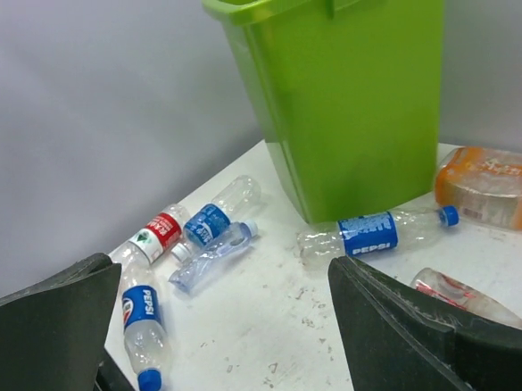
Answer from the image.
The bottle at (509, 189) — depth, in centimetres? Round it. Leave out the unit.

52

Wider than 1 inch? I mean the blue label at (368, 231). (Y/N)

Y

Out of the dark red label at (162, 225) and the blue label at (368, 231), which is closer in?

blue label

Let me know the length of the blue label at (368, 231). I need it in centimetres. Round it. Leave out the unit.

8

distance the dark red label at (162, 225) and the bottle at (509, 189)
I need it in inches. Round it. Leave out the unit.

22

